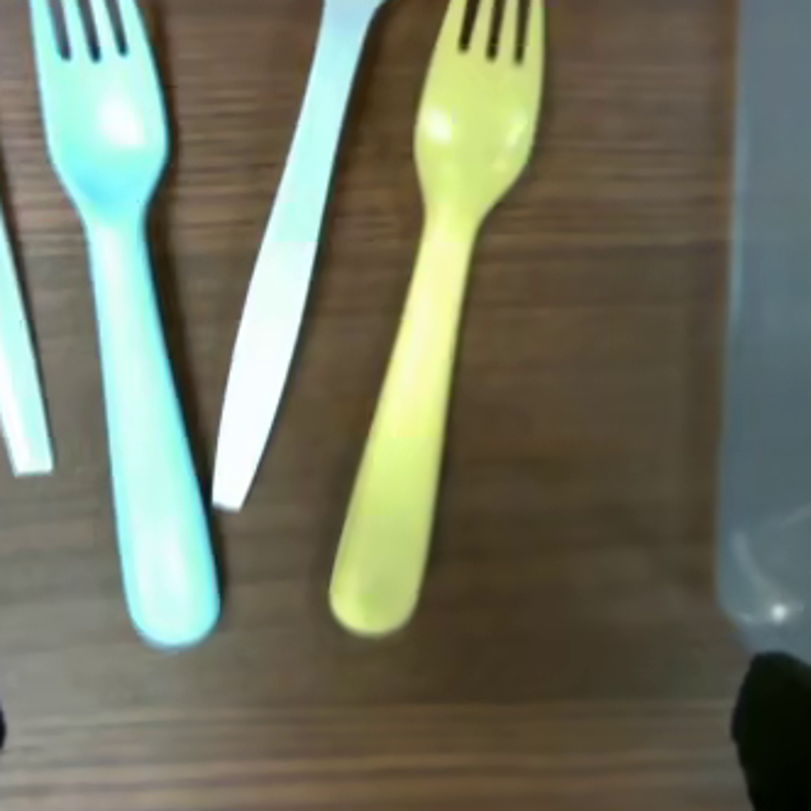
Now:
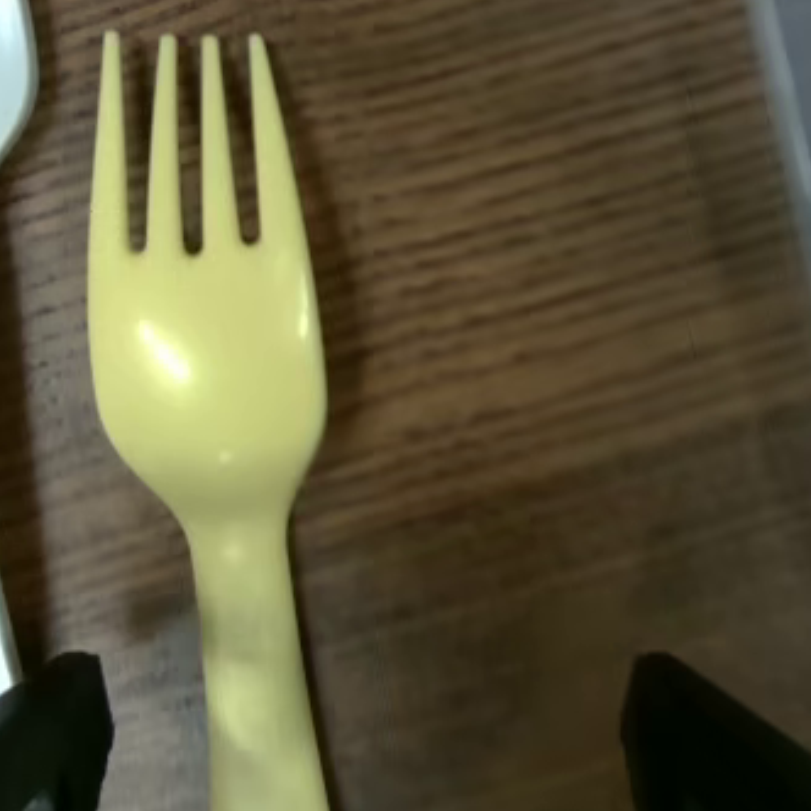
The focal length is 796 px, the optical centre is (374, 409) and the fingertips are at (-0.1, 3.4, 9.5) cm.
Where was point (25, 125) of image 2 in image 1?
out of view
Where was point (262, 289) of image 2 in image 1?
[515, 91]
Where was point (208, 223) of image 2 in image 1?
[500, 49]
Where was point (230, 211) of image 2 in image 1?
[512, 46]
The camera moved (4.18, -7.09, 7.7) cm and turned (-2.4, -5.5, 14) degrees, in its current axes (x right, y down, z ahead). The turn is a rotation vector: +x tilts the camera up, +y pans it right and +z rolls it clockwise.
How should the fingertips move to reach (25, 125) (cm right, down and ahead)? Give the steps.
Match in image 1: out of view, so can't triangulate
Depth ~ 9.2 cm
Right of the camera = (x - centre x) * depth / focal length = (25 - 374) * 9.2 / 796 = -4.0 cm
Down from the camera = (y - centre y) * depth / focal length = (125 - 409) * 9.2 / 796 = -3.3 cm
From the fingertips = (right, down, depth) - fingertips = (-4.0, -3.3, 9.2) - (-0.1, 3.4, 9.5) = (-3.9, -6.7, -0.3) cm
Between the fingers? no
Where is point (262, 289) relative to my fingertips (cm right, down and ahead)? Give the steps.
Match in image 1: (515, 91)
Lens distortion: small
Corrected for the turn = (515, 91) rotated by (2.4, 5.5, -14) degrees = (509, 11)
Parallax in y = 11 - 289 = -278 px
Pixels from centre = 11 - 409 = -398 px
Depth = (focal length * move down - pixels from centre * move ahead) / parallax = (796 * (-7.09) - (-398) * 7.7) / (-278) = (-5643.64 - (-3064.6)) / (-278) = -2579.04 / (-278) = 9.3 cm
Right of the camera = (x - centre x) * depth / focal length = (262 - 374) * 9.3 / 796 = -1.3 cm
Down from the camera = (y - centre y) * depth / focal length = (289 - 409) * 9.3 / 796 = -1.4 cm
From the fingertips = (right, down, depth) - fingertips = (-1.3, -1.4, 9.3) - (-0.1, 3.4, 9.5) = (-1.2, -4.8, -0.2) cm
Between the fingers? no
